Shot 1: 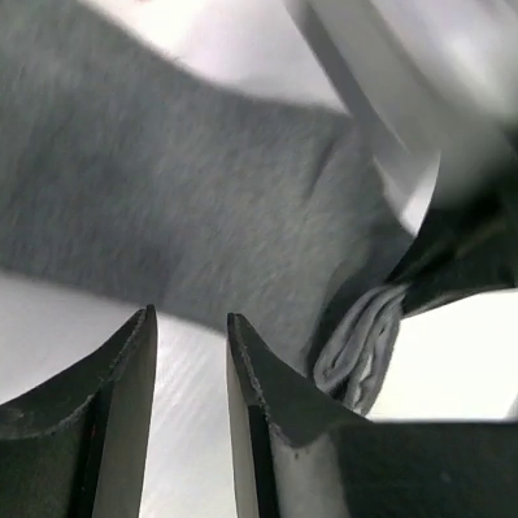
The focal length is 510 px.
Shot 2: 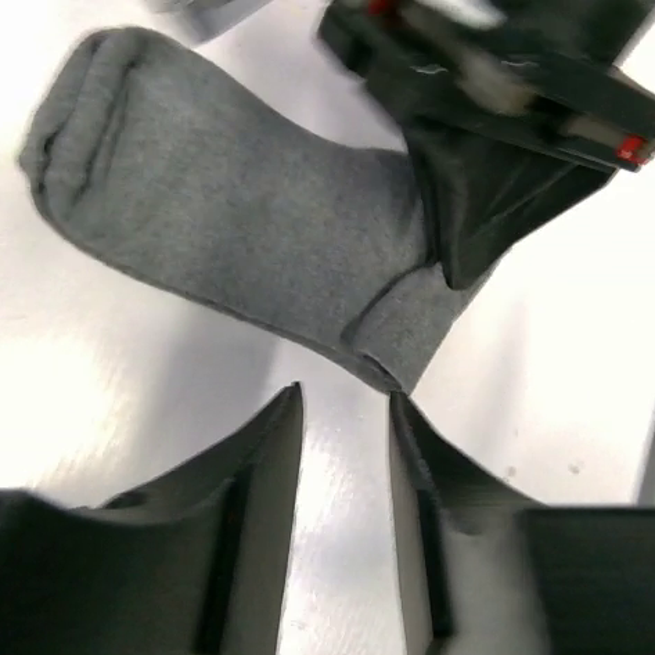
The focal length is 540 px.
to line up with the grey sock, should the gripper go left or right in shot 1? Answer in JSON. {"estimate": "left"}
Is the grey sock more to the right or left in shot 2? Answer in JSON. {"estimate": "left"}
